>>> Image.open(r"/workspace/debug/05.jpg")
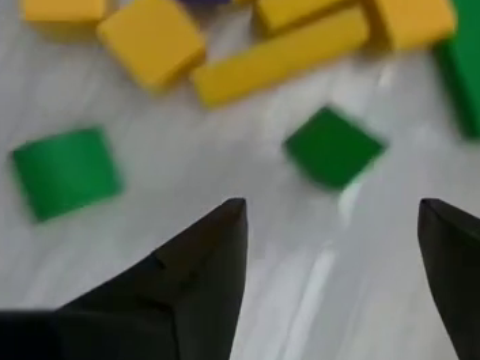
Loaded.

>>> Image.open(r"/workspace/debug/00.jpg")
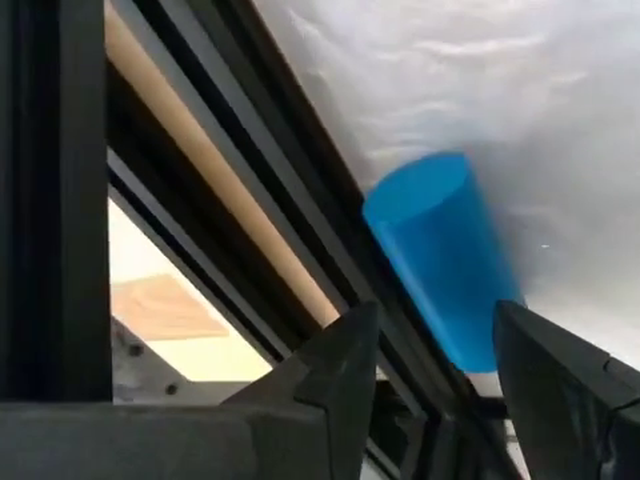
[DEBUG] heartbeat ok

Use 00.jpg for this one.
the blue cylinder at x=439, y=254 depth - 10cm
